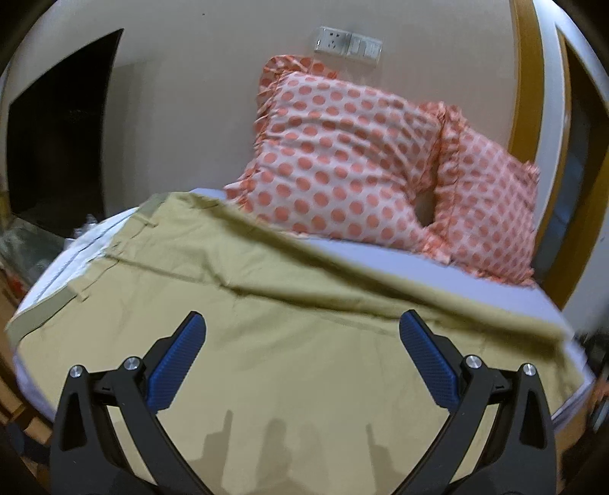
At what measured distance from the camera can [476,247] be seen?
456 mm

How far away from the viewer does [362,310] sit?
0.896 feet

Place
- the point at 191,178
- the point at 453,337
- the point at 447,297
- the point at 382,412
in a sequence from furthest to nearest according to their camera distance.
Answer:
the point at 191,178, the point at 447,297, the point at 453,337, the point at 382,412

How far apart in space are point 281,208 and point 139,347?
336 mm

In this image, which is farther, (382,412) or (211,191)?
(211,191)

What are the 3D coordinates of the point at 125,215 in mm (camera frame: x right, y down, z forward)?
(-304, -59, 310)

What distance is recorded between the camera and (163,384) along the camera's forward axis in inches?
2.41

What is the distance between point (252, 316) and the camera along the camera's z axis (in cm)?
23.4

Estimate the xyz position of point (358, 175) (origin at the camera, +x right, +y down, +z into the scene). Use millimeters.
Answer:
(112, -152, 451)

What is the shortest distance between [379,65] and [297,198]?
450 mm

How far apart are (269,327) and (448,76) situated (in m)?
0.767

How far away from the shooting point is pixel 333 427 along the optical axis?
0.480ft

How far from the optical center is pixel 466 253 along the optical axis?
0.466 meters

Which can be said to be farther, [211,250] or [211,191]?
[211,191]

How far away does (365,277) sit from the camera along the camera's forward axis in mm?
300

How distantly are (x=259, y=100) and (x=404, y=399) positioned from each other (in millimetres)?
667

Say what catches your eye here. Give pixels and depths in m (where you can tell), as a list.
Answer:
- white bed (380, 259): 0.428 m
- wall socket (348, 43)

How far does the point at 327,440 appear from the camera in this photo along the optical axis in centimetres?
13.5
